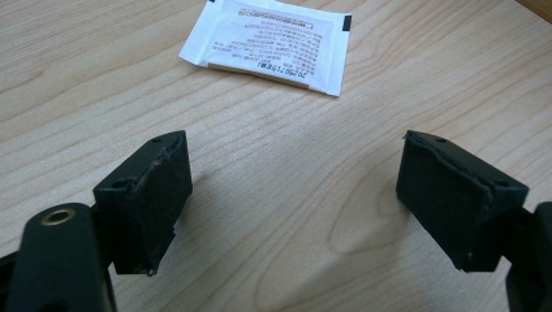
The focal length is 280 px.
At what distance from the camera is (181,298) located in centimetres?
8.4

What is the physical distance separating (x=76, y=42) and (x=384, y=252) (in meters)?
0.155

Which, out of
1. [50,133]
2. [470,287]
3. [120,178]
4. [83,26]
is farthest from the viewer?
[83,26]

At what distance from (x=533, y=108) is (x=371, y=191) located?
0.080 metres

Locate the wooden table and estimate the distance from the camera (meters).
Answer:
[98,78], 0.118 meters

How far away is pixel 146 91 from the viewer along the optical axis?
116 millimetres

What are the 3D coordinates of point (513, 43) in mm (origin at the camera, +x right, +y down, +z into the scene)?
(111, -52, 130)

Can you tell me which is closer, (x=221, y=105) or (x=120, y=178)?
(x=120, y=178)

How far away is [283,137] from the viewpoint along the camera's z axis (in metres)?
0.108

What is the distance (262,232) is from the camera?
93mm

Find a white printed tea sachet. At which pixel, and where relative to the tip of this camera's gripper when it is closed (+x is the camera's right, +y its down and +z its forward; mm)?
[267, 42], offset (-14, -58, 14)

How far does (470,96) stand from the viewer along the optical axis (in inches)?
4.61

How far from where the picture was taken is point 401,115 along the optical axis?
0.113 m

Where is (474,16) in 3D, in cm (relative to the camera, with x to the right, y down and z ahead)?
(9.9, -6.9, 13.8)

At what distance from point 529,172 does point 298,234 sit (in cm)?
8.9

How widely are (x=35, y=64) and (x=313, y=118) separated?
0.122m

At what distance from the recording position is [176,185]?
77 mm

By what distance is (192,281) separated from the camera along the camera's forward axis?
0.086 metres

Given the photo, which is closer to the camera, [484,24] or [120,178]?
[120,178]
